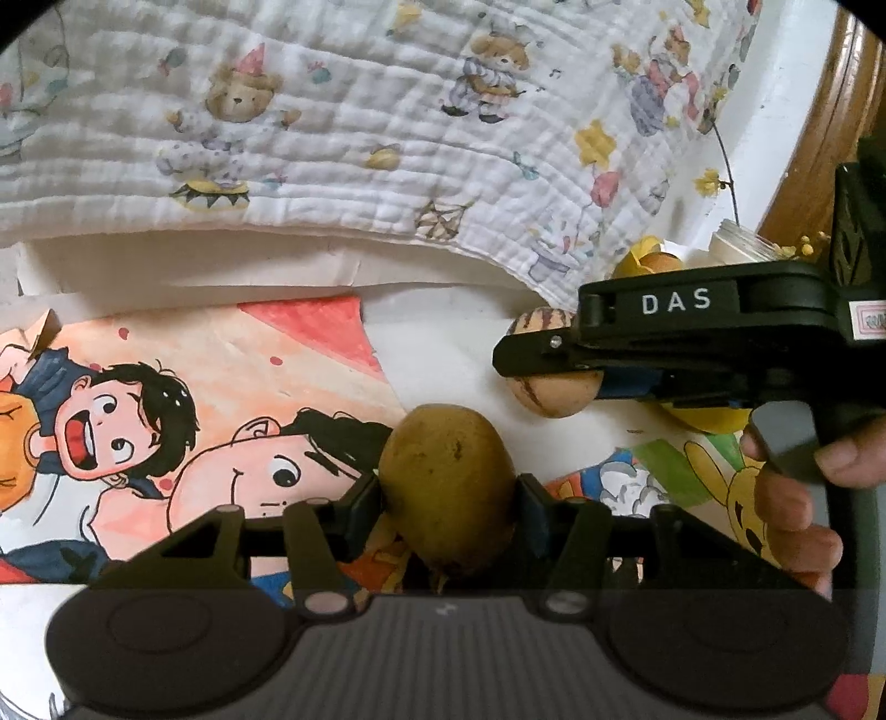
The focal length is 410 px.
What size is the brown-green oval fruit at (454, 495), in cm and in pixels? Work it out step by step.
True size ~ 6.6 cm
Edges: (411, 412), (489, 563)
Apparent size = sqrt((489 - 411)**2 + (563 - 412)**2) = 170 px
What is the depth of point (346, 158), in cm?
16.9
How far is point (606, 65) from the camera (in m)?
0.17
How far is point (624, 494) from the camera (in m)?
0.23
